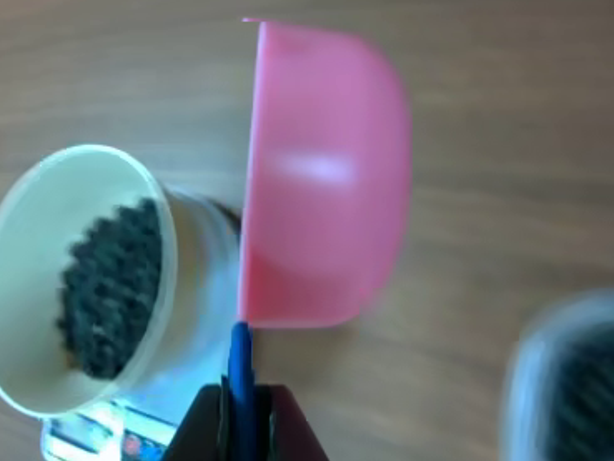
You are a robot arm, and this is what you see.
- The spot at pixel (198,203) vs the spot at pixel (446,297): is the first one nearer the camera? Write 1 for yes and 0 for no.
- 0
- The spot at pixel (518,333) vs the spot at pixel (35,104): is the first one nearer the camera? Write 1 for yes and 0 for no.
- 1
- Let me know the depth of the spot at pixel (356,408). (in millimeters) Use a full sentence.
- From the lens, the spot at pixel (356,408) is about 333 millimeters away.
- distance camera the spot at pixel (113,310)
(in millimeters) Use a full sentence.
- The image puts the spot at pixel (113,310) at a depth of 345 millimeters.
